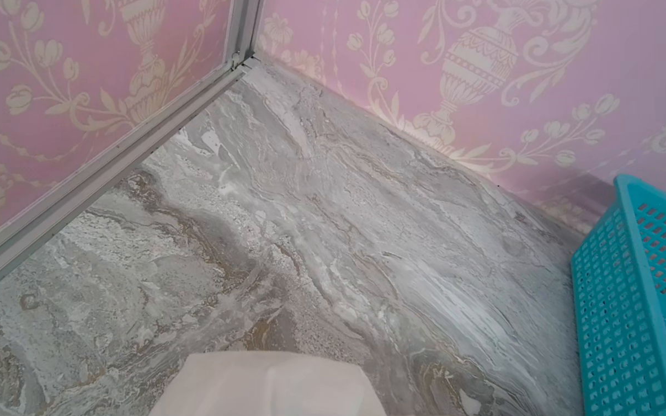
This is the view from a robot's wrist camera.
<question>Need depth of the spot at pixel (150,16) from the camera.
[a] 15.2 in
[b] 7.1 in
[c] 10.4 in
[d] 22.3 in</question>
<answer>a</answer>
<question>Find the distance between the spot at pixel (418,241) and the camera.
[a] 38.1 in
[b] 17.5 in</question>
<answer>b</answer>
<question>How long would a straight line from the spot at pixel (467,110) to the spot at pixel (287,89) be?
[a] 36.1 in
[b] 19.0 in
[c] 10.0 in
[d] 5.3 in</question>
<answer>c</answer>
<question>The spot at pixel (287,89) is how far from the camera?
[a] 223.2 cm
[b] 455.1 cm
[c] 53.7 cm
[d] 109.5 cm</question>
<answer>c</answer>
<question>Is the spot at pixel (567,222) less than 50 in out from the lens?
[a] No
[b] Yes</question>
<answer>b</answer>
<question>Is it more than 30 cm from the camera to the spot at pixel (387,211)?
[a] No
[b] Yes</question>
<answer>b</answer>
